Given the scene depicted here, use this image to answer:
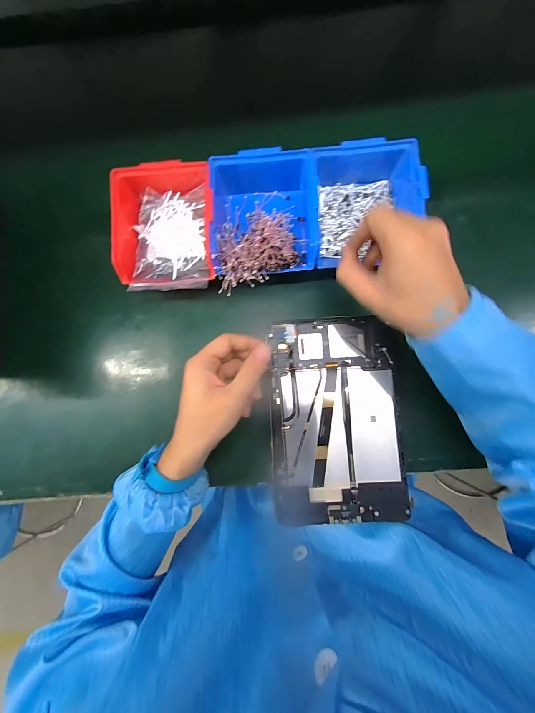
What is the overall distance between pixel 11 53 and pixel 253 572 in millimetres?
909

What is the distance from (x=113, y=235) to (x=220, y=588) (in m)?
0.407

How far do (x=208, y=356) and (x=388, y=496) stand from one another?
0.261 metres

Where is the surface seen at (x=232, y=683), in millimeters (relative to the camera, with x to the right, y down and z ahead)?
(-29, 270, 229)

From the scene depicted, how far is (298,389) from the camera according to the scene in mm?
345

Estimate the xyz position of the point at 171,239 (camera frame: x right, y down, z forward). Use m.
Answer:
(-0.121, -0.147, 0.349)

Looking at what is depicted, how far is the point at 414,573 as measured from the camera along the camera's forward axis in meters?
0.278

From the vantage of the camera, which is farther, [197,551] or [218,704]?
[197,551]

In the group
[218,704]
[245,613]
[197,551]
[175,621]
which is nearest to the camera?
[218,704]

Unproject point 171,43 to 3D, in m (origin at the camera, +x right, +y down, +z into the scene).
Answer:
(-0.230, -0.749, 0.661)

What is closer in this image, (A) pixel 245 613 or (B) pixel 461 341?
(B) pixel 461 341

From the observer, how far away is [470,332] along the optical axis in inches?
8.82

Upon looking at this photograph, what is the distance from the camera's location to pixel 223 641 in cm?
25.8

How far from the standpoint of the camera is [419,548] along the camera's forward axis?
0.290 metres

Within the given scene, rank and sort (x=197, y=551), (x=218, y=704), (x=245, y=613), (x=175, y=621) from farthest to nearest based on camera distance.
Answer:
(x=197, y=551) → (x=245, y=613) → (x=175, y=621) → (x=218, y=704)

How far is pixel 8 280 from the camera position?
0.398m

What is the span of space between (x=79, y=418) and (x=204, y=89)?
0.858 meters

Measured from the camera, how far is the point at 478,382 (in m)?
0.241

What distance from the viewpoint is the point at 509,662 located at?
0.655ft

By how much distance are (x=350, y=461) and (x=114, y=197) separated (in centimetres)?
42.4

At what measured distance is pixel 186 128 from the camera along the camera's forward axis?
75.6 cm

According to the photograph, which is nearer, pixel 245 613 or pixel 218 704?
pixel 218 704

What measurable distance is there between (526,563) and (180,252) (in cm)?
47.1
